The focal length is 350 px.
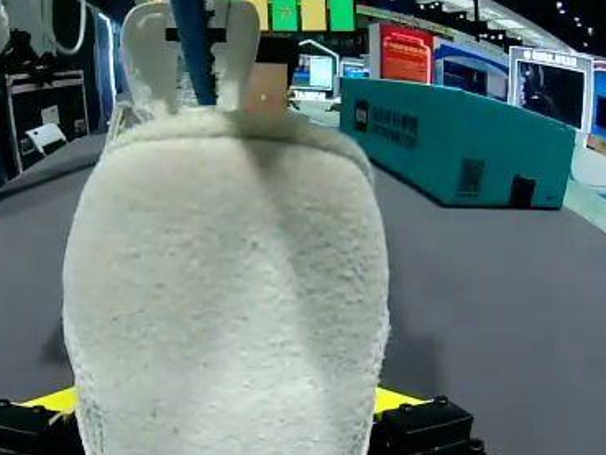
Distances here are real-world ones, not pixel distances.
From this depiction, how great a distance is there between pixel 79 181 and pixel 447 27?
8662mm

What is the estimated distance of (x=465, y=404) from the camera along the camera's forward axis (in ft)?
0.470

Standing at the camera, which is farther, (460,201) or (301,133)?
(460,201)

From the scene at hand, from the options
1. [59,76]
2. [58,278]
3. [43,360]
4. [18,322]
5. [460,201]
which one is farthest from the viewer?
[59,76]

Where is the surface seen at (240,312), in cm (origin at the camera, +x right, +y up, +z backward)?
(-1.0, -1.3, -5.3)

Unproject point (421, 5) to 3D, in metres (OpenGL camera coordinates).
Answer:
(2.946, 4.933, -6.397)

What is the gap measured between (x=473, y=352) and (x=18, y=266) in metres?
0.332

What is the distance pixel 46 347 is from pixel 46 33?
5190 millimetres

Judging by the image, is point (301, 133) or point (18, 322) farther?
point (18, 322)

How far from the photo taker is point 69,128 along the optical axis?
203.9cm

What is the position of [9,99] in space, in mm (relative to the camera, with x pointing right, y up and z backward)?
(-1555, 783, -1327)

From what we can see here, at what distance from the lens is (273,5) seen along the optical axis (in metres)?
5.740

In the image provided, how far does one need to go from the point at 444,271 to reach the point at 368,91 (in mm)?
400

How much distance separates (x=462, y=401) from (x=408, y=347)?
4.6 cm

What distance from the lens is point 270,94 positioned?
426.5 cm

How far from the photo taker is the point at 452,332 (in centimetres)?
19.5

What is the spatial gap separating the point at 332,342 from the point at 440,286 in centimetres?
21.0

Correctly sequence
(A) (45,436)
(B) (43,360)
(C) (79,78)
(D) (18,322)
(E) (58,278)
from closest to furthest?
1. (A) (45,436)
2. (B) (43,360)
3. (D) (18,322)
4. (E) (58,278)
5. (C) (79,78)

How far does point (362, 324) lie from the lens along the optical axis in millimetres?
60

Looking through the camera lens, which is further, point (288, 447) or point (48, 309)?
point (48, 309)

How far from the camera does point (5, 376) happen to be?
116 millimetres

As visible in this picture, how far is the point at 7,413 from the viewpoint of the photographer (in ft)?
0.167

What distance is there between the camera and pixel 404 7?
20.971ft
